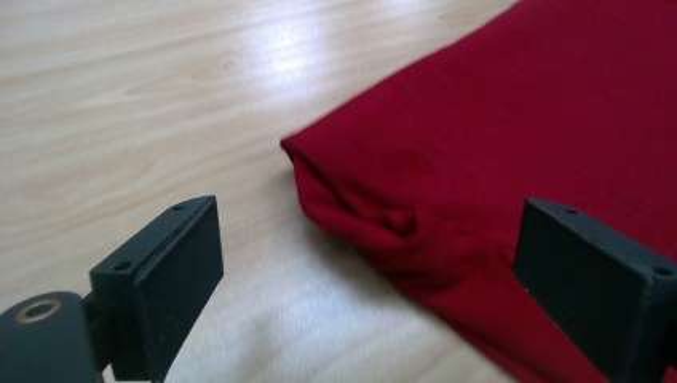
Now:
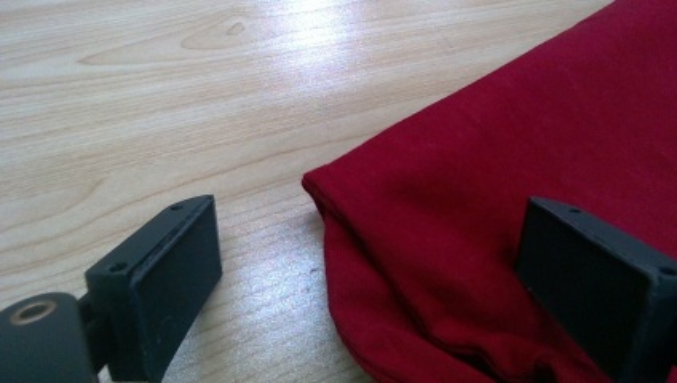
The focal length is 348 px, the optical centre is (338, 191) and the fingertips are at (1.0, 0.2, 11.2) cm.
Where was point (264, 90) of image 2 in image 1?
[253, 102]
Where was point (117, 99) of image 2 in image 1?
[154, 114]
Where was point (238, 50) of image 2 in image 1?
[232, 77]
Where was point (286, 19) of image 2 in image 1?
[264, 55]
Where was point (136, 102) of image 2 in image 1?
[167, 116]
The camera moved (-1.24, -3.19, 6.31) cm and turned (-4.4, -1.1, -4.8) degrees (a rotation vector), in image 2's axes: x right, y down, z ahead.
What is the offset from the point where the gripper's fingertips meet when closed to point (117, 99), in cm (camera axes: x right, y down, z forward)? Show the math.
In image 1: (154, 114)
Lens distortion: small
Corrected for the turn = (154, 114) rotated by (4.4, 1.1, 4.8) degrees = (167, 71)
Parallax in x = 167 - 117 = 50 px
Pixels from centre = 167 - 338 = -171 px
Depth = (focal length * move right - pixels from centre * move ahead) / parallax = (348 * (-1.24) - (-171) * 6.31) / 50 = (-431.52 - (-1079.01)) / 50 = 647.49 / 50 = 12.9 cm
Right of the camera ≈ -8.3 cm
Down from the camera ≈ -3.5 cm
Offset = (right, down, depth) - fingertips = (-8.3, -3.5, 12.9) - (1.0, 0.2, 11.2) = (-9.3, -3.7, 1.7) cm
If I closed now, would that point be between the fingertips? no
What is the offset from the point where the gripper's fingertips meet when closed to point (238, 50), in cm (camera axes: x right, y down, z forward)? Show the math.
In image 1: (232, 77)
Lens distortion: small
Corrected for the turn = (232, 77) rotated by (4.4, 1.1, 4.8) degrees = (247, 39)
Parallax in y = 39 - 50 = -11 px
Pixels from centre = 39 - 191 = -152 px
Depth = (focal length * move down - pixels from centre * move ahead) / parallax = (348 * (-3.19) - (-152) * 6.31) / (-11) = (-1110.12 - (-959.12)) / (-11) = -151 / (-11) = 13.7 cm
Right of the camera = (x - centre x) * depth / focal length = (238 - 338) * 13.7 / 348 = -3.9 cm
Down from the camera = (y - centre y) * depth / focal length = (50 - 191) * 13.7 / 348 = -5.6 cm
Offset = (right, down, depth) - fingertips = (-3.9, -5.6, 13.7) - (1.0, 0.2, 11.2) = (-4.9, -5.8, 2.5) cm
If I closed now, would that point be between the fingertips? no
